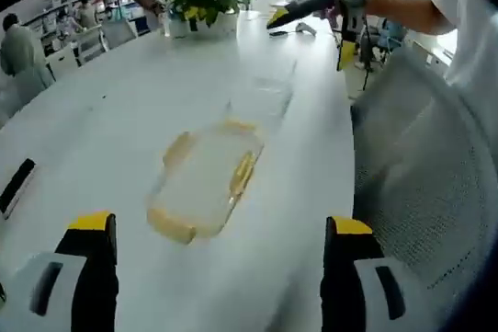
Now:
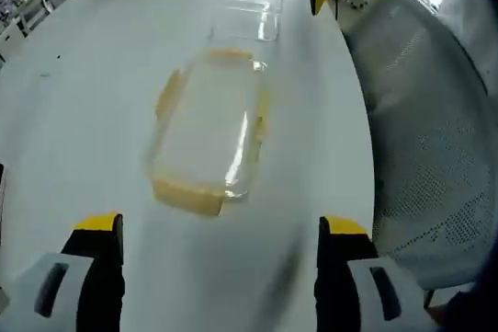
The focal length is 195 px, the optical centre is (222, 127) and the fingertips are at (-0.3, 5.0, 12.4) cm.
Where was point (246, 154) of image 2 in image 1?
[227, 203]
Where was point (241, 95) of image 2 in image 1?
[236, 158]
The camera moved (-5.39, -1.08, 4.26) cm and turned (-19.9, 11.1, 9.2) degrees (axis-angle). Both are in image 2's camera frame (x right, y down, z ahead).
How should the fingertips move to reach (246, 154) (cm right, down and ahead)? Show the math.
In image 1: (227, 203)
Lens distortion: small
Without the rotation = (227, 203) rotated by (19.9, -11.1, -9.2) degrees = (196, 133)
Parallax in x = 196 - 246 = -50 px
Pixels from centre = 196 - 222 = -26 px
Depth = (focal length × move right - pixels from centre × move ahead) / parallax = (195 × (-5.39) - (-26) × 4.26) / (-50) = (-1051.05 - (-110.76)) / (-50) = -940.29 / (-50) = 18.8 cm
Right of the camera = (x - centre x) × depth / focal length = (246 - 222) × 18.8 / 195 = 2.3 cm
Down from the camera = (y - centre y) × depth / focal length = (154 - 127) × 18.8 / 195 = 2.6 cm
From the fingertips = (right, down, depth) - fingertips = (2.3, 2.6, 18.8) - (-0.3, 5.0, 12.4) = (2.6, -2.4, 6.4) cm
Between the fingers? no
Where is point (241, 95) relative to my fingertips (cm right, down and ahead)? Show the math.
In image 1: (236, 158)
Lens distortion: small
Without the rotation = (236, 158) rotated by (19.9, -11.1, -9.2) degrees = (197, 90)
Parallax in x = 197 - 241 = -44 px
Pixels from centre = 197 - 222 = -25 px
Depth = (focal length × move right - pixels from centre × move ahead) / parallax = (195 × (-5.39) - (-25) × 4.26) / (-44) = (-1051.05 - (-106.5)) / (-44) = -944.55 / (-44) = 21.5 cm
Right of the camera = (x - centre x) × depth / focal length = (241 - 222) × 21.5 / 195 = 2.1 cm
Down from the camera = (y - centre y) × depth / focal length = (95 - 127) × 21.5 / 195 = -3.5 cm
From the fingertips = (right, down, depth) - fingertips = (2.1, -3.5, 21.5) - (-0.3, 5.0, 12.4) = (2.4, -8.5, 9.1) cm
Between the fingers? no
